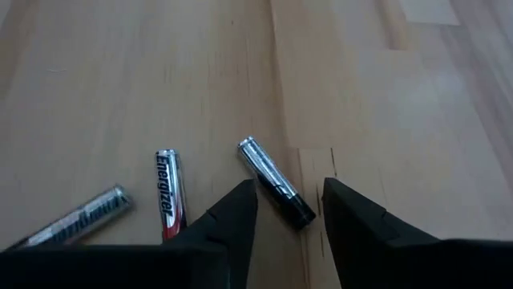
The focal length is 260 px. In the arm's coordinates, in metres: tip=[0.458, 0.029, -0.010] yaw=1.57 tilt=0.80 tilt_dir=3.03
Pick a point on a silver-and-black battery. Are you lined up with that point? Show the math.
Silver-and-black battery: pixel (276, 181)
Going straight down, the gripper lands at: (284, 189)
Gap right in the picture ≈ -0.004 m
Gap up in the picture ≈ 0.001 m
Picture right, in the arm's axes = (cos(yaw), sin(yaw)) = (cos(1.57), sin(1.57)) = (0.001, 1.000)
Picture up, in the arm's axes = (-sin(yaw), cos(yaw)) = (-1.000, 0.001)
Move = gap right * picture right + gap up * picture up = -0.004 * (0.001, 1.000) + 0.001 * (-1.000, 0.001) = (-0.001, -0.004) m
Target = tip + move = (0.458, 0.029) + (-0.001, -0.004) = (0.457, 0.025) m
Distance to move = sqrt((-0.001)^2 + (-0.004)^2) = 0.004 m
Lined up (within 0.02 m)? 0.004 < 0.02, so yes
